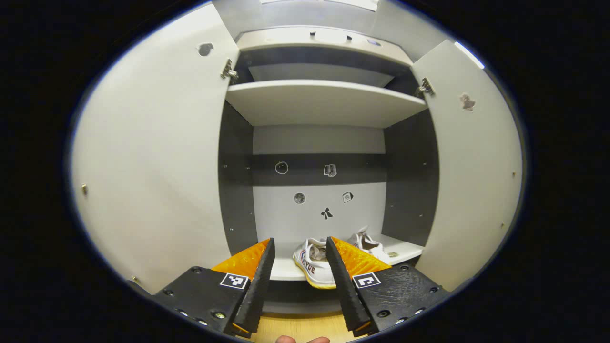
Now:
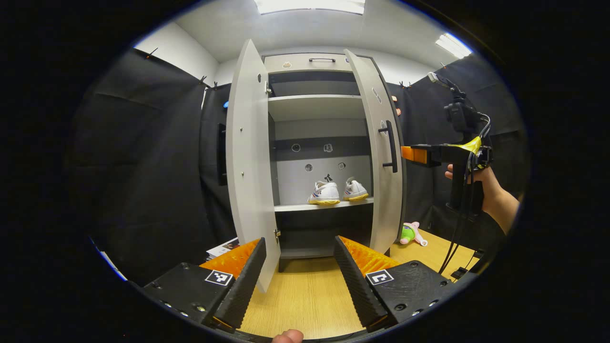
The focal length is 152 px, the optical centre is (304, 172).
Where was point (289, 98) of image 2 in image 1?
[269, 85]
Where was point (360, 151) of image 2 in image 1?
[374, 176]
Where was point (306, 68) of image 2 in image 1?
[302, 42]
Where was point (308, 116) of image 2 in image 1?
[302, 119]
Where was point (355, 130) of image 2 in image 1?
[371, 146]
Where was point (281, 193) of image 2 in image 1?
[259, 232]
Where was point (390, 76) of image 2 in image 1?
hidden
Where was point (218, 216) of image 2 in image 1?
hidden
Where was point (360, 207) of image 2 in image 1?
hidden
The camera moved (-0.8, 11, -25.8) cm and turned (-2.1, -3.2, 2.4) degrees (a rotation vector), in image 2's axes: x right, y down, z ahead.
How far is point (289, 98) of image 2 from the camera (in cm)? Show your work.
In image 1: (269, 85)
Lens distortion: too large to triangulate
Depth: about 51.0 cm
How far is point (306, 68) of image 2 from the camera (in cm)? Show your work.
In image 1: (302, 42)
Lens distortion: too large to triangulate
Depth: about 48.3 cm
